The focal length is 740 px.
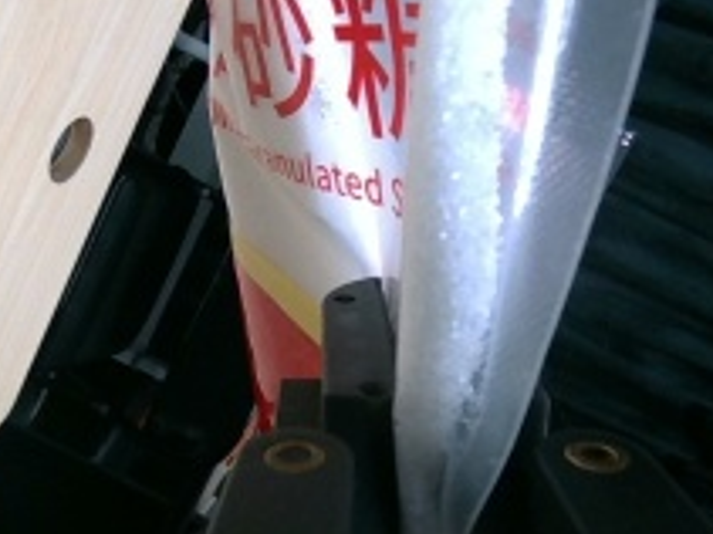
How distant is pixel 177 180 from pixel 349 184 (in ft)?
4.202

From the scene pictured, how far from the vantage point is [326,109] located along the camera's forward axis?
0.126 metres

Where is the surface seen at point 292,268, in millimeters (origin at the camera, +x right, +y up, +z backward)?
(-14, 0, -158)

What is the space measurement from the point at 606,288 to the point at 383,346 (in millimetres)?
2052

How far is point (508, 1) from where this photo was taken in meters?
0.069

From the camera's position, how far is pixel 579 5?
0.068 meters

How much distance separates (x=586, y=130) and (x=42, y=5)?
0.395 meters

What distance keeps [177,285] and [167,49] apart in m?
1.104

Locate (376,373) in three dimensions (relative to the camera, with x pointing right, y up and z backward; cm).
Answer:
(0.2, -1.3, -9.0)

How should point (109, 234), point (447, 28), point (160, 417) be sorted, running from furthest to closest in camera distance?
point (160, 417) > point (109, 234) > point (447, 28)

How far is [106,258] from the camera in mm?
1251

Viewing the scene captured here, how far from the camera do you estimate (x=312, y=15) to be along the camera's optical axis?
0.118 m

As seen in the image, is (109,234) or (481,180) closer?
(481,180)

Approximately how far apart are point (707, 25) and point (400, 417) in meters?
2.198

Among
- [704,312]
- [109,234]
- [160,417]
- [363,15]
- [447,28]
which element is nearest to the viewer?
[447,28]

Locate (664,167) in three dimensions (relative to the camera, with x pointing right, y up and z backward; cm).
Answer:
(82.5, 26.7, -199.8)

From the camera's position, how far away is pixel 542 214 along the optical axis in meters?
0.074

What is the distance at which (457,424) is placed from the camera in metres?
0.080

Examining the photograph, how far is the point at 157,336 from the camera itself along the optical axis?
1639mm

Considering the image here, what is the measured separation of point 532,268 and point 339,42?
5.8cm

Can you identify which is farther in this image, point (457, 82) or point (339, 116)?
point (339, 116)

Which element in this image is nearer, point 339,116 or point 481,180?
point 481,180

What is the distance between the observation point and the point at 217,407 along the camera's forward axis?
1291 mm
